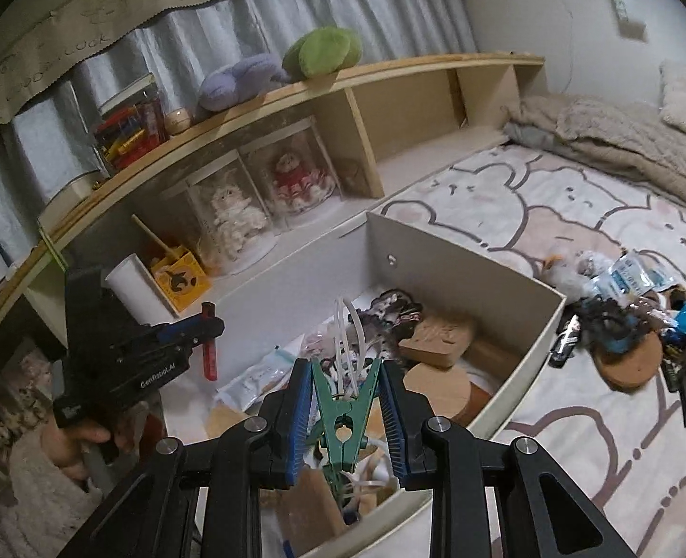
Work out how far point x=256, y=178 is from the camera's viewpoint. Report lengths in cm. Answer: The camera is 56.3 centimetres from point x=256, y=178.
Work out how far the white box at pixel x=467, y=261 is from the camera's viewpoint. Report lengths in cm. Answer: The camera is 26.5 centimetres from the white box at pixel x=467, y=261.
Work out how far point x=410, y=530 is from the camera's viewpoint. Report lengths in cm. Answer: The camera is 17.5 centimetres from point x=410, y=530.
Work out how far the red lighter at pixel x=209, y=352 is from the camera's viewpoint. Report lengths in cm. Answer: The camera is 25.2 centimetres from the red lighter at pixel x=209, y=352.
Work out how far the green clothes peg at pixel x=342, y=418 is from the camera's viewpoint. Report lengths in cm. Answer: The camera is 9.9 centimetres from the green clothes peg at pixel x=342, y=418.
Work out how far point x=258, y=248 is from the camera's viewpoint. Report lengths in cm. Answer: The camera is 57.4 centimetres from point x=258, y=248.
